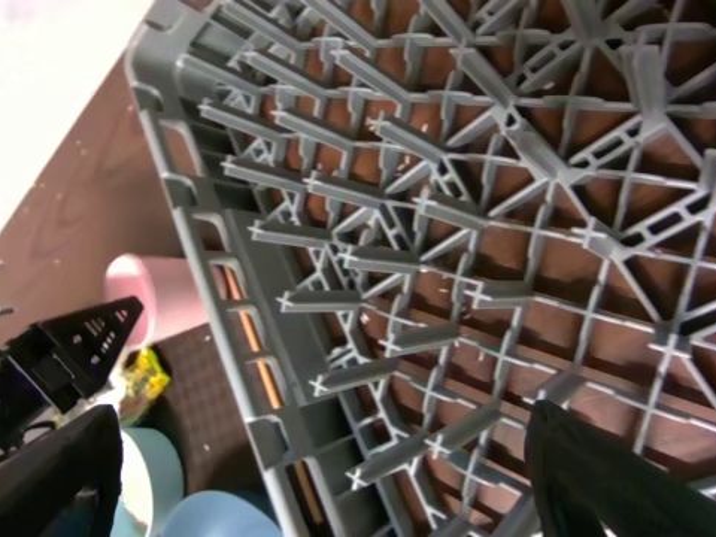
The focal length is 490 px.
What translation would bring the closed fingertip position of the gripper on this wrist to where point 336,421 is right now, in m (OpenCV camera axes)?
(-0.010, 0.075, 0.252)

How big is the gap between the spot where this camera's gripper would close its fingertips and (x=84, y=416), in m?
0.046

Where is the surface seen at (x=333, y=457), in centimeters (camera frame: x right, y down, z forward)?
(-1.7, 12.7, 32.5)

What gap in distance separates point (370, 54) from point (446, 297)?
0.185 metres

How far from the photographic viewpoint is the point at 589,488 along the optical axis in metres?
0.084

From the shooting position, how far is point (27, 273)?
0.695 m

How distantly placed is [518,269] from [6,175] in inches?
28.31

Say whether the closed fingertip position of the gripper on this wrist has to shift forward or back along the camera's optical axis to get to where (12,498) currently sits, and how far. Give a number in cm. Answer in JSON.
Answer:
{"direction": "back", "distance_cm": 2.9}

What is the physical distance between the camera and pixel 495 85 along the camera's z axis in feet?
0.958

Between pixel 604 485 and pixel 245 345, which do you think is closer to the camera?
pixel 604 485

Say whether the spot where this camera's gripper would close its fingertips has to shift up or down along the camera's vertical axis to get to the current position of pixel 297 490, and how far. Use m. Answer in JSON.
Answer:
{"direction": "down", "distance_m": 0.100}

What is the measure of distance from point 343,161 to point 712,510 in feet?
1.063

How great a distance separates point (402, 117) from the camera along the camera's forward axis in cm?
33.8

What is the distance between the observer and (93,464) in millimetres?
87

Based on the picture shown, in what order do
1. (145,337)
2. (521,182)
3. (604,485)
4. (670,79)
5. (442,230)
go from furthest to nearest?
(145,337) > (442,230) > (521,182) > (670,79) > (604,485)

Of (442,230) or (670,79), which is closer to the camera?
(670,79)

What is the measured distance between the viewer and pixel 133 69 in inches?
15.12

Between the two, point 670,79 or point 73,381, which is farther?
point 73,381

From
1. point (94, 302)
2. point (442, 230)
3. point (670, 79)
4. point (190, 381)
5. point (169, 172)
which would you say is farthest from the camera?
point (94, 302)

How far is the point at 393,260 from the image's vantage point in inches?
11.95

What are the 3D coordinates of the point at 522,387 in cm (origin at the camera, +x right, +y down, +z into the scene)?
(9.8, 7.1, 29.6)

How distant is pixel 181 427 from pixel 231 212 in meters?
0.240

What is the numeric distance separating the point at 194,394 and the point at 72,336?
146 millimetres

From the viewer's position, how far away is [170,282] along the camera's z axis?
15.15 inches

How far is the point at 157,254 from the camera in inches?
20.37

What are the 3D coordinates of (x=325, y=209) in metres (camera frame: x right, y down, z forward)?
(-0.026, -0.046, 0.382)

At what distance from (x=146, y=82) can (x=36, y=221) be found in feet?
1.414
